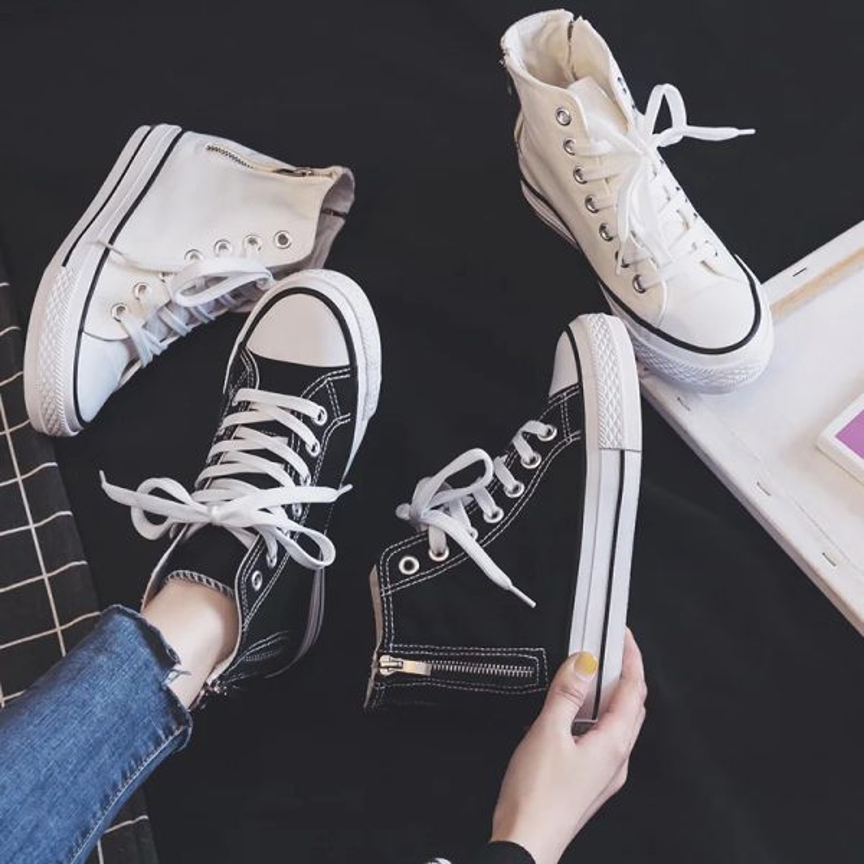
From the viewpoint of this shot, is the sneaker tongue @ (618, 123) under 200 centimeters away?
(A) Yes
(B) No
(A)
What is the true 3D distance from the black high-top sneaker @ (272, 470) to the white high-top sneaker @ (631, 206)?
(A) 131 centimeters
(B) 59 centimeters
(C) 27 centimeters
(C)
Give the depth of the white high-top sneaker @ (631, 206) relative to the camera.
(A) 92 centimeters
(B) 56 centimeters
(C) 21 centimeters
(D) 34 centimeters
(A)
